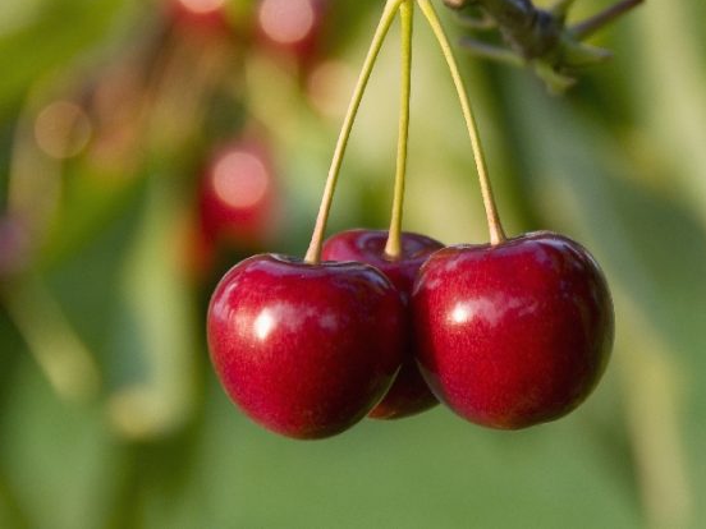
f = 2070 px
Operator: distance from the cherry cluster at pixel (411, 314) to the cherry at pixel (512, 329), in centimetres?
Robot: approx 1.6 cm
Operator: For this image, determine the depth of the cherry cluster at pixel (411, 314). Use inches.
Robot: Approximately 10.5 in.
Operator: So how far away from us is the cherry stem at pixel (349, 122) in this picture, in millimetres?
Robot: Depth: 272 mm.
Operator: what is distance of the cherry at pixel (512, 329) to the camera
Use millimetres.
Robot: Roughly 258 mm from the viewpoint.
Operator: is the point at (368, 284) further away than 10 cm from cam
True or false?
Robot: True.
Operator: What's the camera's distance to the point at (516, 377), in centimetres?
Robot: It's 25.9 cm away.
